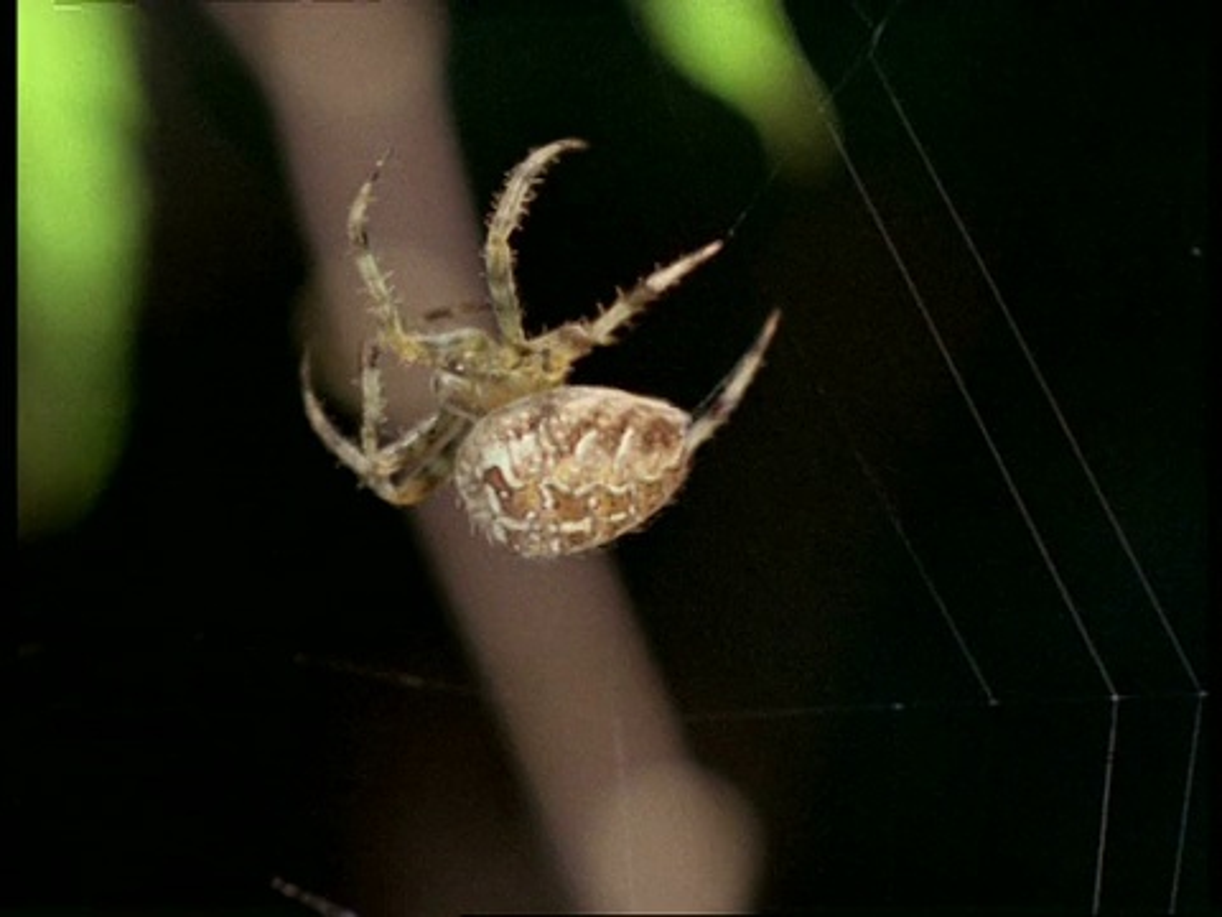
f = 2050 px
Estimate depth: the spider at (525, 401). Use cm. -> 10.1 centimeters.
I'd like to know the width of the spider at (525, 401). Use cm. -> 1.9 centimeters.
